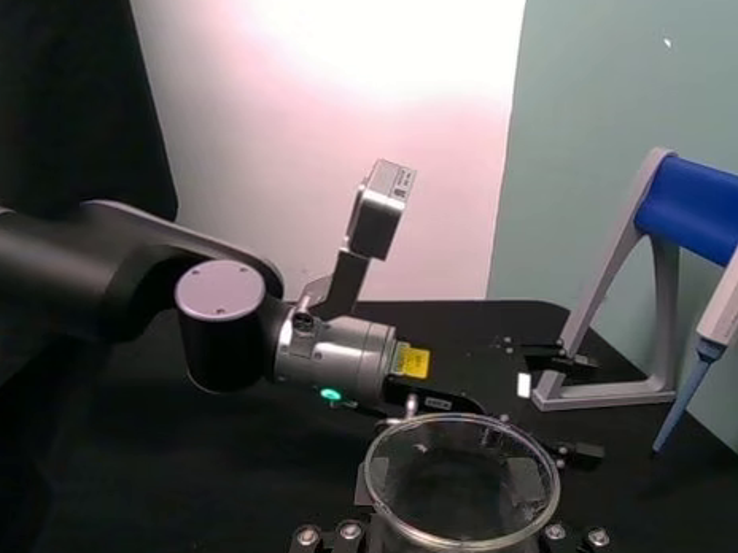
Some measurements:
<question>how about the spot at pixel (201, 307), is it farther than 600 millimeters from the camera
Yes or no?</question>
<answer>No</answer>
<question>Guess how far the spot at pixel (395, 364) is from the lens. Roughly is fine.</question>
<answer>424 millimeters</answer>
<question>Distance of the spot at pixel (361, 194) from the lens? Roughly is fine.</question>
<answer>320 millimeters</answer>
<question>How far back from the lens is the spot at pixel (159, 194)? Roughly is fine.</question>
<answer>820 millimeters</answer>
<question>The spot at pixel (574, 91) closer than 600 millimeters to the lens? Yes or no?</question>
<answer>No</answer>
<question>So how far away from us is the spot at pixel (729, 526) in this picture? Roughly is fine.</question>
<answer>480 millimeters</answer>
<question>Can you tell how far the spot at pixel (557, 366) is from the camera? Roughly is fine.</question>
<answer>452 millimeters</answer>
